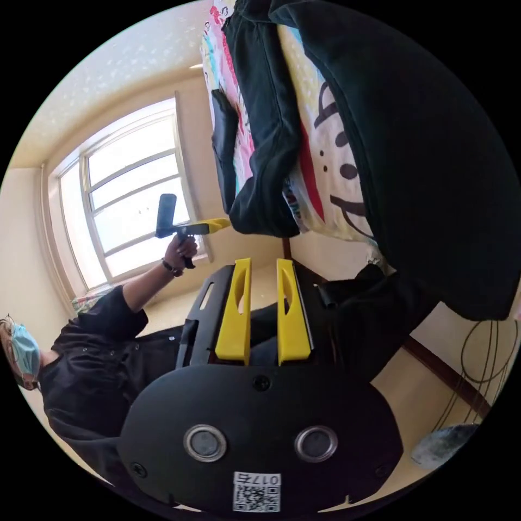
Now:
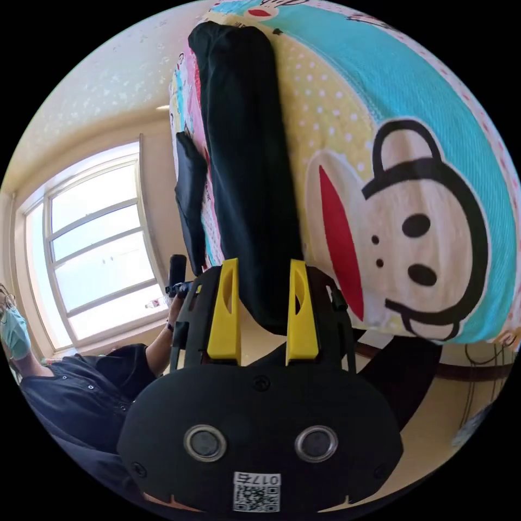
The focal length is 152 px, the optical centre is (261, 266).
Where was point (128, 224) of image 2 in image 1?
[166, 172]
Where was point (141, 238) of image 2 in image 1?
[178, 183]
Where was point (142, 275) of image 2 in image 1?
[178, 216]
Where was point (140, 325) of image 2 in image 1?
hidden
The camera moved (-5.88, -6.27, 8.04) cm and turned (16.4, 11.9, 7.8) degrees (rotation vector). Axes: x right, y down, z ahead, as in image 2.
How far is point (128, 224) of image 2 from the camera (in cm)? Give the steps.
Same point in image 1: (166, 172)
Lens distortion: too large to triangulate
Depth ≈ 88.7 cm
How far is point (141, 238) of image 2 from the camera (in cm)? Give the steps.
Same point in image 1: (178, 183)
Lens distortion: too large to triangulate
Depth ≈ 94.4 cm
